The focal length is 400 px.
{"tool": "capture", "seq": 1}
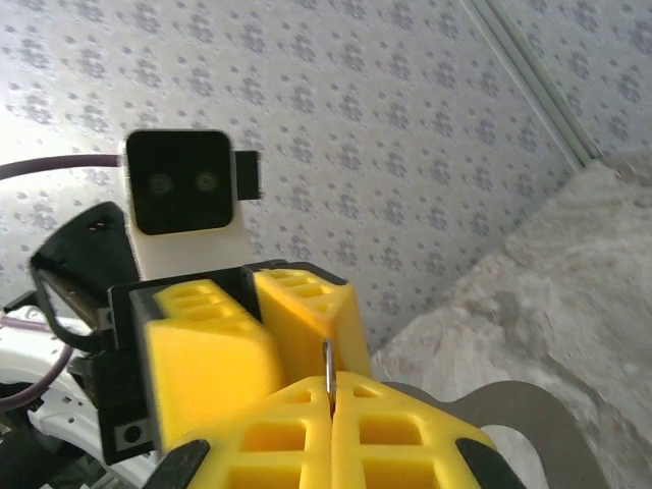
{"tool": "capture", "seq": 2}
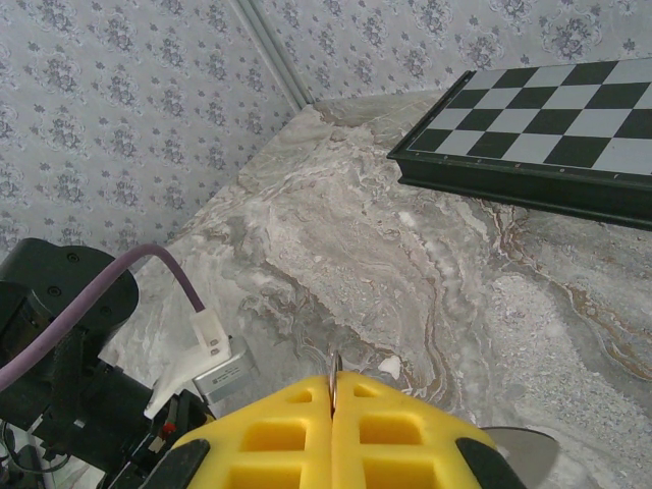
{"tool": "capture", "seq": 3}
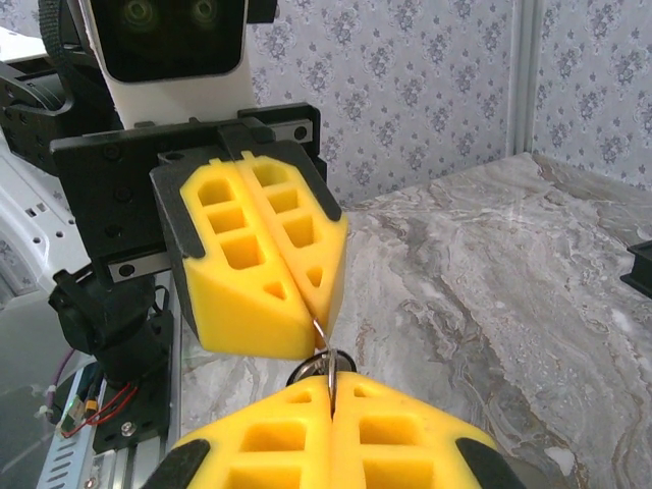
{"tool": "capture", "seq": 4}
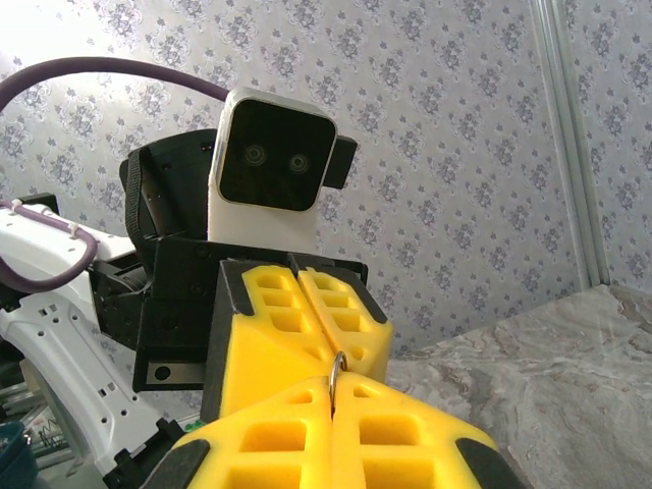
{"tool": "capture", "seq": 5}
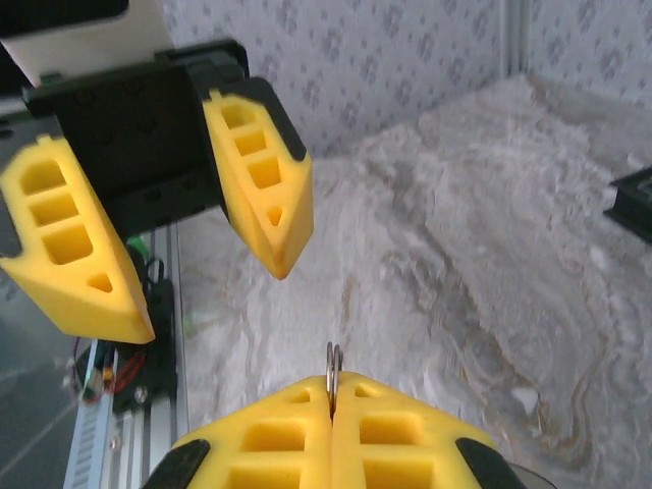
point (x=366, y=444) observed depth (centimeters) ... 6
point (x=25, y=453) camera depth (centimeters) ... 42
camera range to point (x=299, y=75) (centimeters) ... 69
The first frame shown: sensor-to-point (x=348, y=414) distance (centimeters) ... 7
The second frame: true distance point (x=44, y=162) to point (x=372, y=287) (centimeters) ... 56
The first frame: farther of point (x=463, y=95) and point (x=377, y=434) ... point (x=463, y=95)
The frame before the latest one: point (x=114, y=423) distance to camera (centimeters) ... 39
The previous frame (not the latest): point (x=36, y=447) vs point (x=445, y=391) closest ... point (x=445, y=391)
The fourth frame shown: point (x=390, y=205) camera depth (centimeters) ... 73
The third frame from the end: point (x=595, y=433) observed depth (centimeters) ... 31
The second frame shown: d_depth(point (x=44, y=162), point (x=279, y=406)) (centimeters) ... 54
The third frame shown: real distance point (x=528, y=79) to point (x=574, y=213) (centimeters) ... 34
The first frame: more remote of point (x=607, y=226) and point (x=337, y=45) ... point (x=337, y=45)
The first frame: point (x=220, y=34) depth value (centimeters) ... 67
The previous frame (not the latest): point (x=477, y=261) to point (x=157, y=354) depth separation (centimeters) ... 61
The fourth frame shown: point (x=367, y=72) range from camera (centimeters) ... 69
